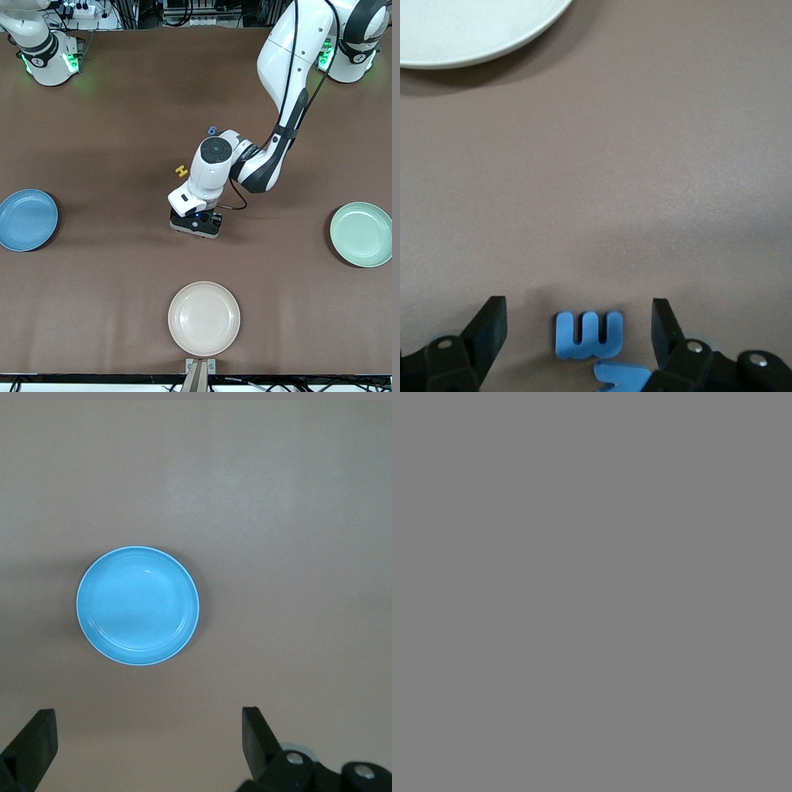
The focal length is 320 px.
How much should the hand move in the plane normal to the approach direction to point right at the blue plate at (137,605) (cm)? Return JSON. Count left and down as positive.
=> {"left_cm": 4.1, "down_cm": -0.4}
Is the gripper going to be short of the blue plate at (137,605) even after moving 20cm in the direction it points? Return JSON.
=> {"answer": true}
